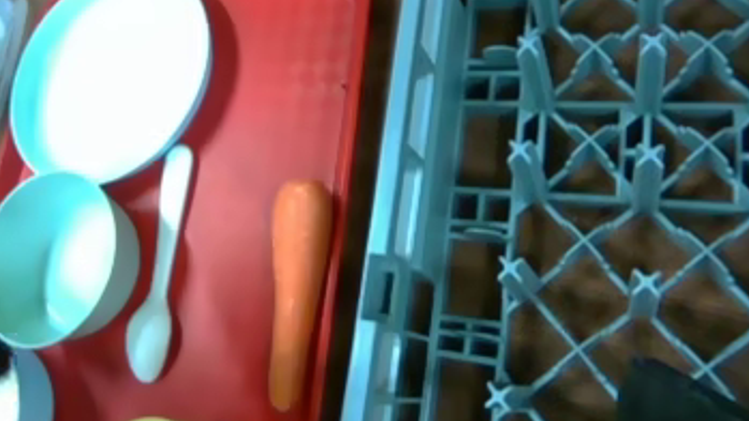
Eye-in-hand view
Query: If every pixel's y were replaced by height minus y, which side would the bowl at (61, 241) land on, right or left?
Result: left
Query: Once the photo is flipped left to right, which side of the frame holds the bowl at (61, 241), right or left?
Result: right
